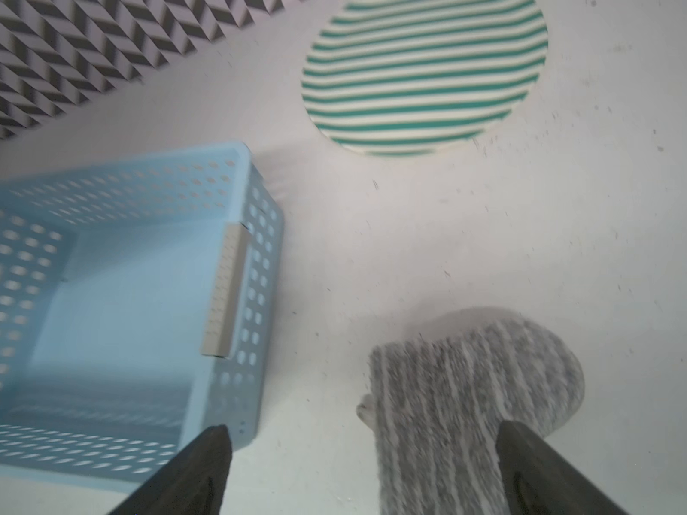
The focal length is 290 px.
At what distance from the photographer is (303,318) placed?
24.0cm

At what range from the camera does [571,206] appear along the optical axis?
0.229 metres

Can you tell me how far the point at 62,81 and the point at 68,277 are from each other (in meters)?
0.322

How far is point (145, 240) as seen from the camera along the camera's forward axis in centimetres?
30.5

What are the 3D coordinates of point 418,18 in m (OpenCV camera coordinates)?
(0.086, -0.255, 0.340)

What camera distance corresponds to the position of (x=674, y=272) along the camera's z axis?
0.198m

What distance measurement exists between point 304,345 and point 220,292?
0.082 m

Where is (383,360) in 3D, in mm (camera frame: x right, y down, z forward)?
(29, 69, 207)

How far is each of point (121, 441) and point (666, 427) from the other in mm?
377

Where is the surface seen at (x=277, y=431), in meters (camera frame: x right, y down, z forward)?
(-0.050, 0.123, 0.213)

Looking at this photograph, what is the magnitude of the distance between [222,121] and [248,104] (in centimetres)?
3.8

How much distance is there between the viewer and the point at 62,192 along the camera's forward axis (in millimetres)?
269

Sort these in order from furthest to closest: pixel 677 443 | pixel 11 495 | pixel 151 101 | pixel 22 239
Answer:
pixel 151 101 → pixel 22 239 → pixel 11 495 → pixel 677 443

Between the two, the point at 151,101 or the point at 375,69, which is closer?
the point at 375,69

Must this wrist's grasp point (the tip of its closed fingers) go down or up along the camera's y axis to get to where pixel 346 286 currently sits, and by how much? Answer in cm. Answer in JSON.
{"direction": "up", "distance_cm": 3.0}

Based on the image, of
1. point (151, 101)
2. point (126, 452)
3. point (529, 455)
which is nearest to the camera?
point (529, 455)

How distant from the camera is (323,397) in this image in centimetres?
21.5

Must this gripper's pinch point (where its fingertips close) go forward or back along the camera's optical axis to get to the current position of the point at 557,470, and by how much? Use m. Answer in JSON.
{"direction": "back", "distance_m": 0.025}

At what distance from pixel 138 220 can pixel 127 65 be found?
289 mm

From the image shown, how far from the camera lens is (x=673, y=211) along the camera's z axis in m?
0.212

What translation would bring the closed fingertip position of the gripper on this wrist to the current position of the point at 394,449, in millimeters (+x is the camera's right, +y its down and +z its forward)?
(30, 62, 91)

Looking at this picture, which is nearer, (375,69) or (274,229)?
(274,229)

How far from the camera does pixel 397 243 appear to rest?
248mm

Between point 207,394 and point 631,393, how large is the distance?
256mm

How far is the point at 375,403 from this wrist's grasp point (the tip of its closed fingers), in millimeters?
116

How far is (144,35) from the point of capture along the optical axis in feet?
1.361

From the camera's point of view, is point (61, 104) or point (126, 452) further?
point (61, 104)
